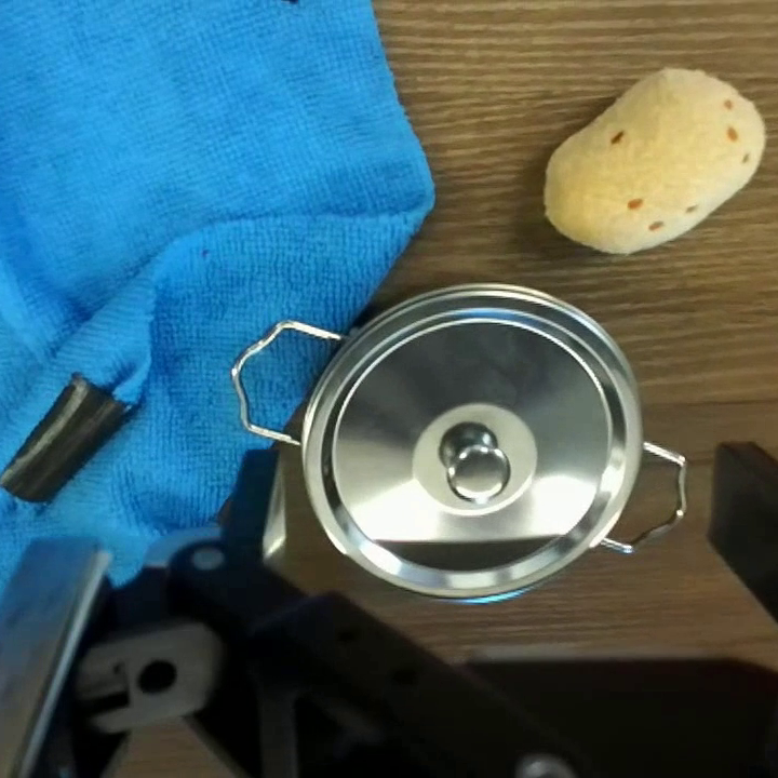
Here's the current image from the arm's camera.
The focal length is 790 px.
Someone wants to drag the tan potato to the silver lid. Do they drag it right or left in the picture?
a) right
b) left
b)
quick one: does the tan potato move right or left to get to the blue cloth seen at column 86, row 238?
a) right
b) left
b)
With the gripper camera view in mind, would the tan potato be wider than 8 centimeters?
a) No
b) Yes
a)
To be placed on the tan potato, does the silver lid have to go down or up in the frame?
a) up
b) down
a)
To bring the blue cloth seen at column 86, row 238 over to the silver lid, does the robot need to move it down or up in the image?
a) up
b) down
b)
